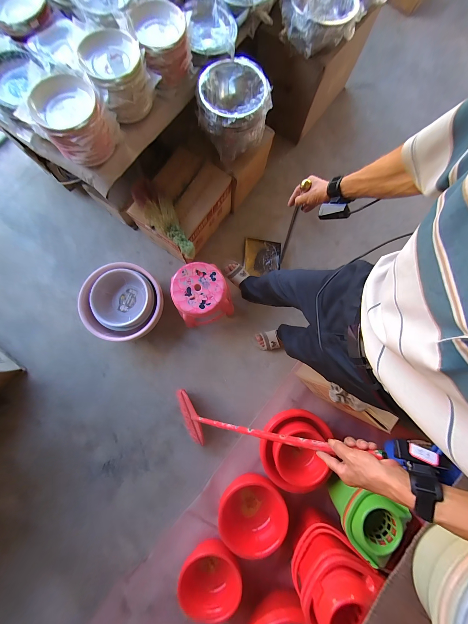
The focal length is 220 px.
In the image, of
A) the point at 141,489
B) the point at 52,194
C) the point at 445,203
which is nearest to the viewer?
the point at 445,203

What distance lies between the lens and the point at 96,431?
4.009 ft

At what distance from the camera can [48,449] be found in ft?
3.987

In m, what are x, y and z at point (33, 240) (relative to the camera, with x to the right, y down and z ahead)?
(-1.205, -0.428, 1.352)

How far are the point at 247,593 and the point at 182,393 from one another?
100.4 cm

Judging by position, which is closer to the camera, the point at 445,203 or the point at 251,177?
the point at 445,203

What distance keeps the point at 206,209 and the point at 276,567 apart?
5.944ft

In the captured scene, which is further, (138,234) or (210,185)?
(138,234)

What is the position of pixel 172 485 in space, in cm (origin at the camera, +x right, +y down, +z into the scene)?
(-33.0, 93.6, 121.0)

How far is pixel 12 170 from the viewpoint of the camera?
1328 mm

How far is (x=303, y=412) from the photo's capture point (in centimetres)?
110.8

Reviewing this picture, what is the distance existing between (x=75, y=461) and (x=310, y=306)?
1462 millimetres

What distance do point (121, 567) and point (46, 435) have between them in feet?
2.568

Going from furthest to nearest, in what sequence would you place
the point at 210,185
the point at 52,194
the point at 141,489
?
the point at 52,194 > the point at 141,489 > the point at 210,185

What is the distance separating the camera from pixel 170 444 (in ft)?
4.077

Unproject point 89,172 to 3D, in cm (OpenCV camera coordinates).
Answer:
(-54.4, -52.4, 84.4)

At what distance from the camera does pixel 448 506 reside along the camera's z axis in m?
0.309

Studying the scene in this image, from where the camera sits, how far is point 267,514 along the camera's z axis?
112.6 cm

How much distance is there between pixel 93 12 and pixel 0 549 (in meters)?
2.379

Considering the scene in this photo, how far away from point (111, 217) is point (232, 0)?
43.04 inches

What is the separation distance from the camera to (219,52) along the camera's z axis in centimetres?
90.9

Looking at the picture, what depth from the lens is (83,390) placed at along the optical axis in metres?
1.239

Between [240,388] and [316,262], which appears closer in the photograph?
[240,388]
